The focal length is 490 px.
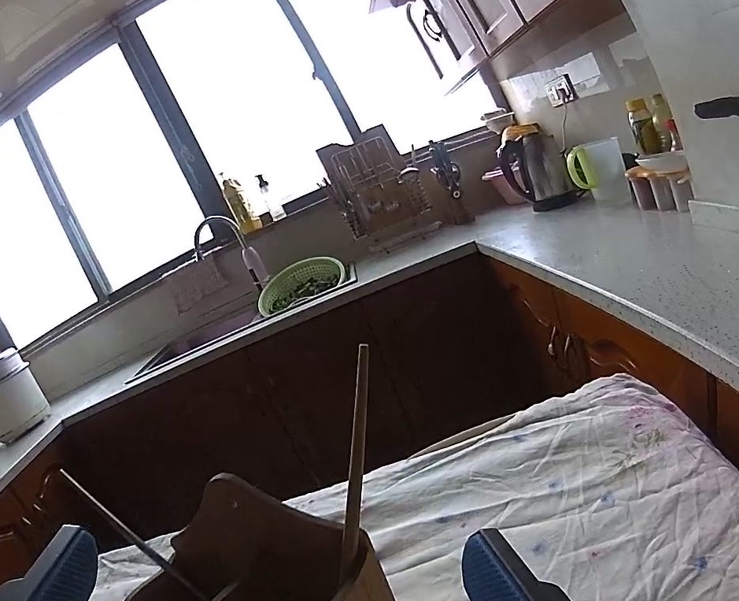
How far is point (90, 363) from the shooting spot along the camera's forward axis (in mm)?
1917

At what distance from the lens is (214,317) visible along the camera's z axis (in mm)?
1869

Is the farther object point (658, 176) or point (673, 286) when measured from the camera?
point (658, 176)

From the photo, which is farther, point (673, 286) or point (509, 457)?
point (673, 286)

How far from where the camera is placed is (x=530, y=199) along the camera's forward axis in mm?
1377

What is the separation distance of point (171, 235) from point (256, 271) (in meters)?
0.590

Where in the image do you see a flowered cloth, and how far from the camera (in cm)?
[619,563], 28.2 cm

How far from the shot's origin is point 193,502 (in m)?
1.438

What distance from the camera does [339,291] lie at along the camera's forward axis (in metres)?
1.360

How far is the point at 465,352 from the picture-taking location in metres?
1.371

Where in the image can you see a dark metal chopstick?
[131,536]

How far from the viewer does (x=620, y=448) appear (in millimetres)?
403

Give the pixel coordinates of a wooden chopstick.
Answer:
[355,452]

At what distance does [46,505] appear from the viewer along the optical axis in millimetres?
1123

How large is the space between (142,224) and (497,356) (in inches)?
63.10

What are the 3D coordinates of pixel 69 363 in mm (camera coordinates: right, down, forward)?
(-1371, 249, 1917)

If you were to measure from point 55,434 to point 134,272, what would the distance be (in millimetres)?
945

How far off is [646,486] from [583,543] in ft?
0.263

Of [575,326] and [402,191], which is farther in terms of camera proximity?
[402,191]

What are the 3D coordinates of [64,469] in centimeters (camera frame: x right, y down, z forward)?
(-97.8, 52.1, 126.7)
